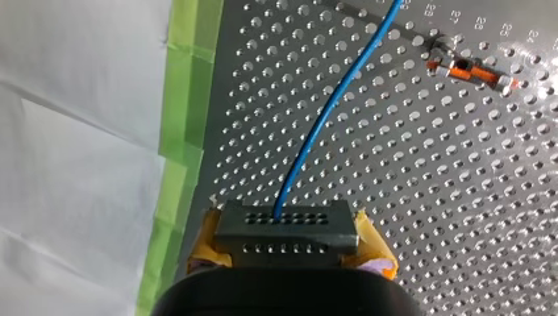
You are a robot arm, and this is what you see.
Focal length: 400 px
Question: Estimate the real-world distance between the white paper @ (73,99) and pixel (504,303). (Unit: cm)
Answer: 50.7 centimetres

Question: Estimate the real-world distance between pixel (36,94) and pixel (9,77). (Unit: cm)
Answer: 4.0 centimetres

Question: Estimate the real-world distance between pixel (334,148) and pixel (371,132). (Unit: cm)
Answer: 3.8 centimetres

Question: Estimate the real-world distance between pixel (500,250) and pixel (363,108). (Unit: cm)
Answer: 19.0 centimetres

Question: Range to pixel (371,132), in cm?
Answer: 36.8 centimetres

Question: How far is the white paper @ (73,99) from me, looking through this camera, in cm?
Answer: 45.0 centimetres

